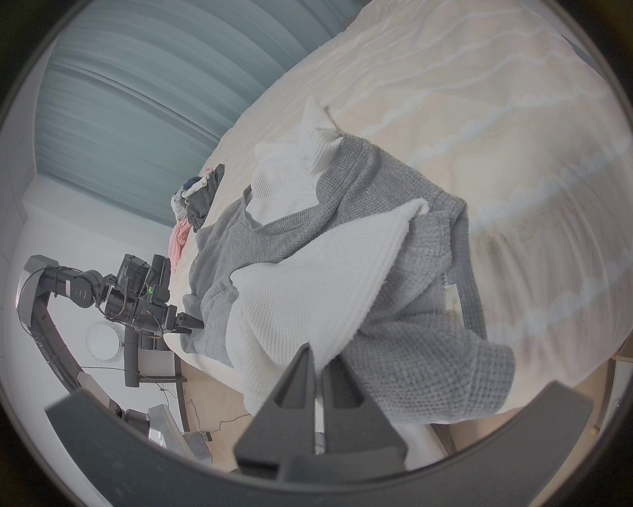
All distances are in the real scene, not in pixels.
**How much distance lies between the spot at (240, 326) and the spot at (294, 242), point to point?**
The distance separating the spot at (240, 326) and the spot at (294, 242) is roughly 3.9 in.

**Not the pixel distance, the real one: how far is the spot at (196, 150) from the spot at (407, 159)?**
Taking depth into account, the spot at (196, 150) and the spot at (407, 159) are 75.1 in apart.

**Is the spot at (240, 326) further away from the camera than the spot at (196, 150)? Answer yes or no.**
no

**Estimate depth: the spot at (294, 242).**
The range from the camera to the spot at (294, 242) is 7.2 in.

